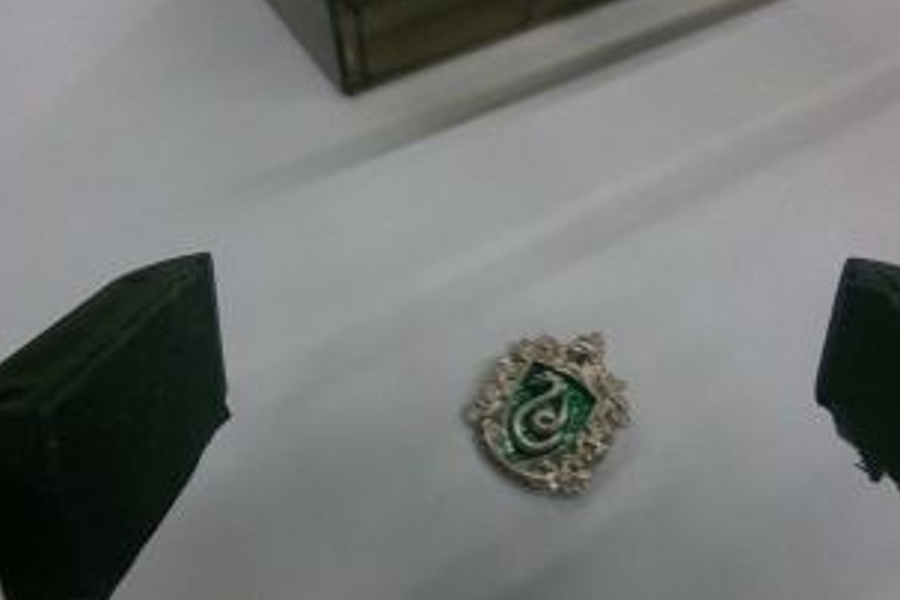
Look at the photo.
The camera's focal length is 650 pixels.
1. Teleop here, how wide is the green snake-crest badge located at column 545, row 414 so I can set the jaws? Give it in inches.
1.2
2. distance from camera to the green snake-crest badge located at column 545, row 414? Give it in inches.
6.0
